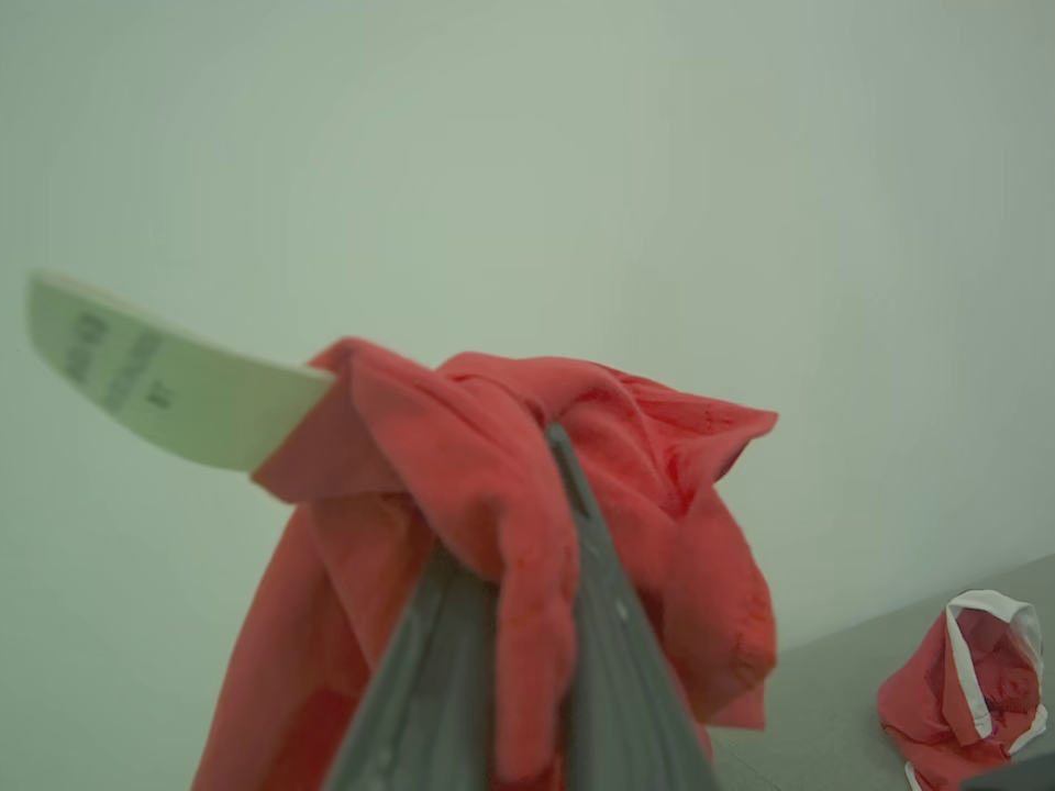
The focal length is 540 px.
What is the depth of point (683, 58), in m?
0.711
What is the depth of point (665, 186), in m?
0.721
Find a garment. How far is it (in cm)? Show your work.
Location: (959, 701)
Edge pixels: (885, 728), (1042, 650)
Apparent size = sqrt((1042 - 885)^2 + (728 - 650)^2) = 175 px
Physical size: about 16.7 cm
Distance = focal length * physical size / apparent size = 540 * 16.7 / 175 = 51.5 cm
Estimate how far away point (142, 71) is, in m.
0.503
